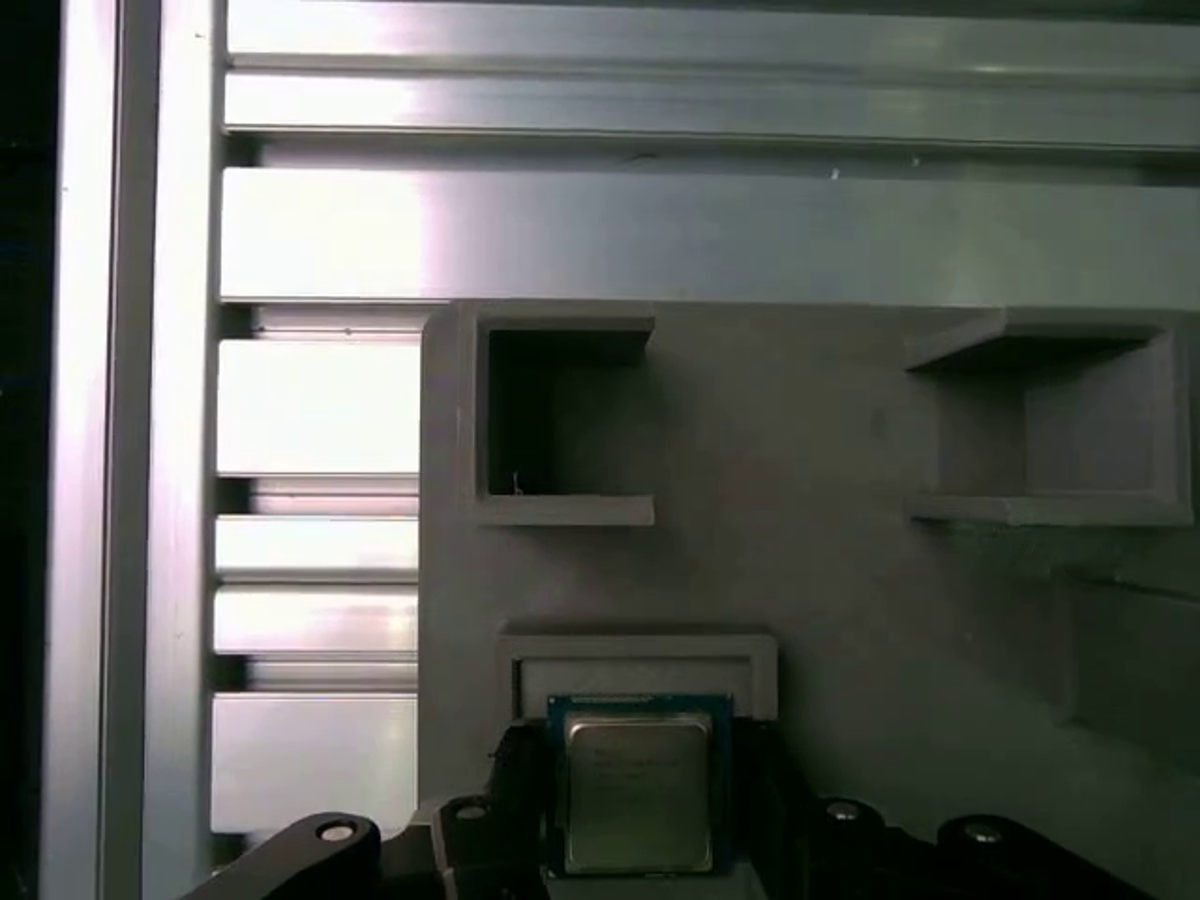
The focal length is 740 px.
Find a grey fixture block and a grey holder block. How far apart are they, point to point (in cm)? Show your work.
Grey fixture block: pixel (544, 666), depth: about 15.2 cm
Grey holder block: pixel (1060, 407), depth: about 15.3 cm
Gap in the image plane: about 12.0 cm
Depth gap = 15.3 - 15.2 = 0.1 cm
Distance = sqrt(gap in the image plane^2 + depth gap^2) = sqrt(12.0^2 + 0.1^2) = 12.0 cm
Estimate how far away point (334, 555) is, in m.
0.17
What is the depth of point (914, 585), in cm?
16.4
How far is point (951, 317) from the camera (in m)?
0.17
